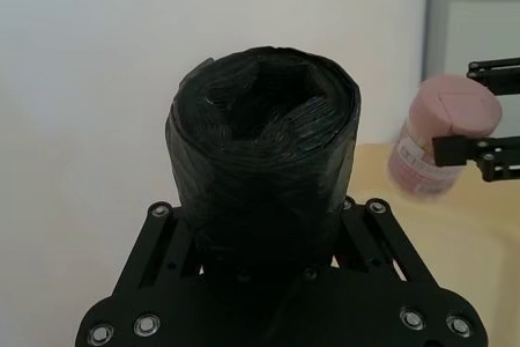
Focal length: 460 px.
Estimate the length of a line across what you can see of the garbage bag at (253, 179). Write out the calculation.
Real size ≈ 5.9 cm
Edge pixels: (241, 267), (273, 47)
Size in pixels = √((273 - 241)² + (267 - 47)²) = 222 px
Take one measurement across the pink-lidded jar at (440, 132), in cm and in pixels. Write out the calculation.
Real size ≈ 8.3 cm
Edge pixels: (402, 190), (475, 81)
Size in pixels = √((475 - 402)² + (190 - 81)²) = 131 px
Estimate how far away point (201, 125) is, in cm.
10.7
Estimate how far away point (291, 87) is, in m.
0.124
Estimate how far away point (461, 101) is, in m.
0.268
